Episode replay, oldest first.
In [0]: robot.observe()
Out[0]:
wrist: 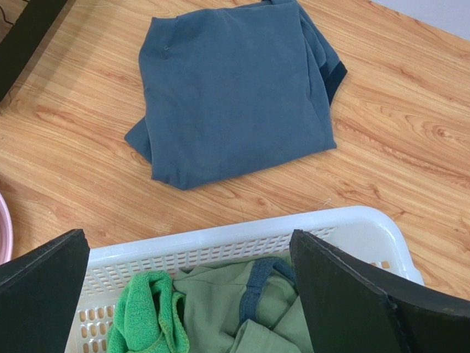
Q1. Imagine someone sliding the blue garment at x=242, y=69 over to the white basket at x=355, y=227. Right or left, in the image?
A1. Right

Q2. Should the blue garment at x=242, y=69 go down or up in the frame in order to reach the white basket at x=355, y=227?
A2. Down

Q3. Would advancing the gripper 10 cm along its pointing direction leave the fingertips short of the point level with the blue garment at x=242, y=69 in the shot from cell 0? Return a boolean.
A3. True

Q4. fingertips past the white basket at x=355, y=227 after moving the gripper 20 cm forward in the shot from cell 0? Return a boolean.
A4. True

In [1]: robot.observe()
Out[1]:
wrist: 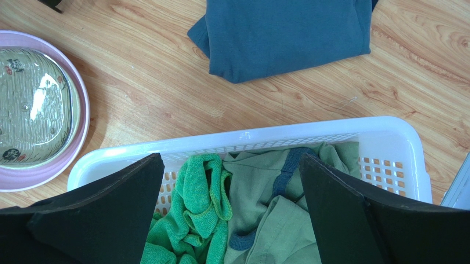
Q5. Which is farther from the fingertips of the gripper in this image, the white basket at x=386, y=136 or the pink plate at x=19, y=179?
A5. The pink plate

